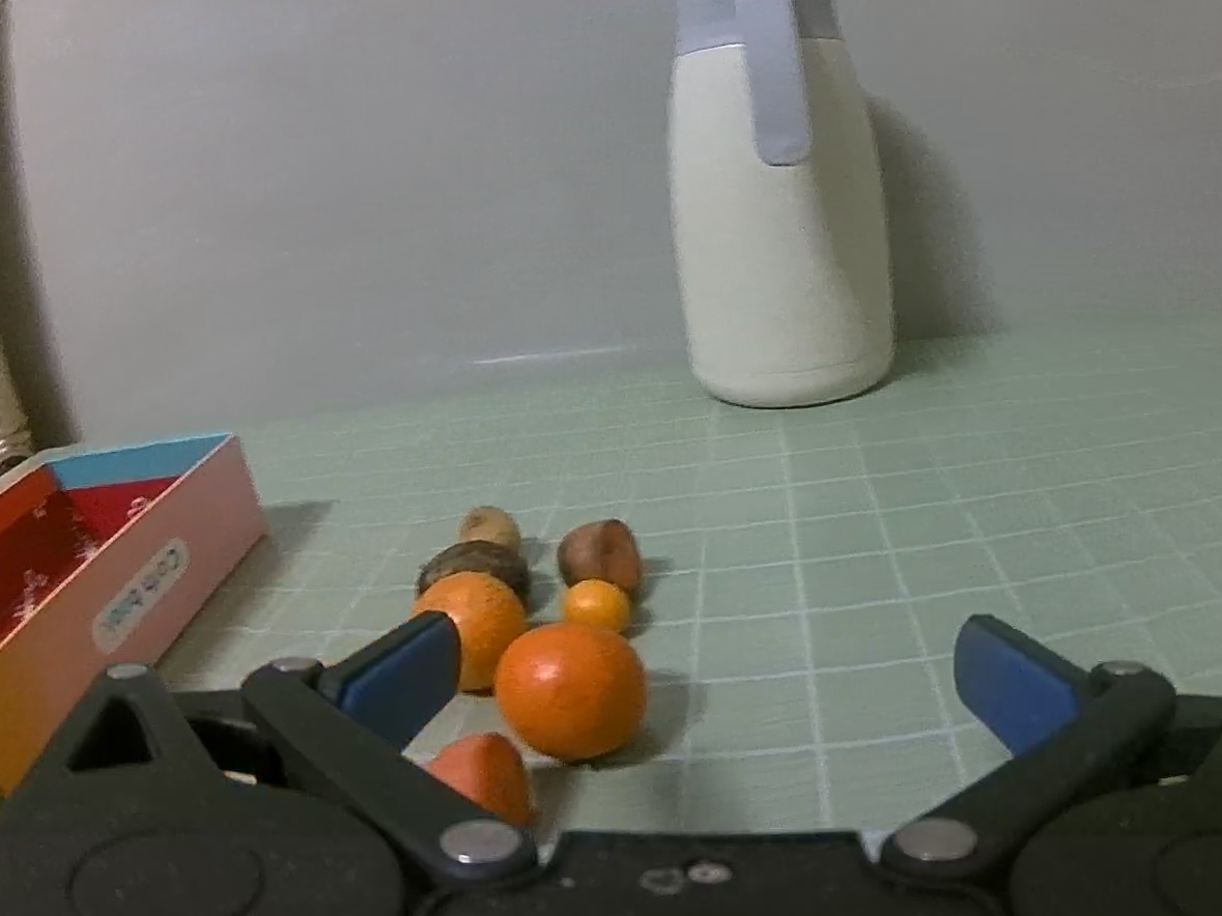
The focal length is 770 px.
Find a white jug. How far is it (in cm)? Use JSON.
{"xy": [780, 199], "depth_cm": 40.0}
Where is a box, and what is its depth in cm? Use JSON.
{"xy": [108, 583], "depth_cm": 23.2}
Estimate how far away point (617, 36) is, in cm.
49.9
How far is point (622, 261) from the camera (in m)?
0.558
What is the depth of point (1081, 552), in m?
0.271
